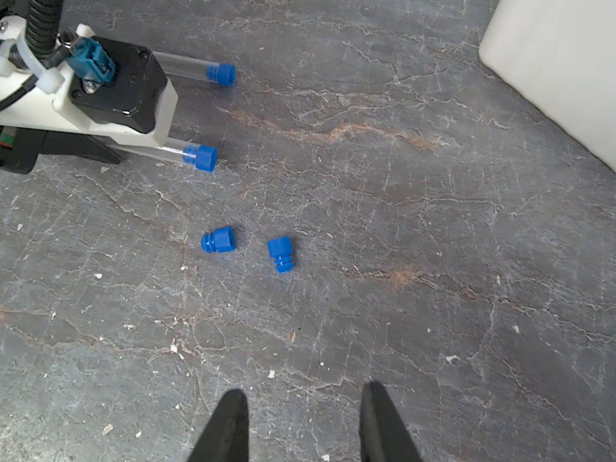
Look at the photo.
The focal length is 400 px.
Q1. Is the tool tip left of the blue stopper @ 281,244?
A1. No

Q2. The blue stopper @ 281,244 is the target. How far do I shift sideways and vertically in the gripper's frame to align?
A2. Left 14 millimetres, then down 62 millimetres

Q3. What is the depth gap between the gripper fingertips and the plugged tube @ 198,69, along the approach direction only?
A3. Approx. 273 millimetres

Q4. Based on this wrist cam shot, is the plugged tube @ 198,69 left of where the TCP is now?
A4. Yes

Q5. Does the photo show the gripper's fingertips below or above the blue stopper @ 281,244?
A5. Below

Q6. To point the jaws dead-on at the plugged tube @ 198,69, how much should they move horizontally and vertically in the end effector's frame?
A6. Left 86 millimetres, then up 25 millimetres

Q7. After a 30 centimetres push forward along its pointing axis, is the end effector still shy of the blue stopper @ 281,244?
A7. No

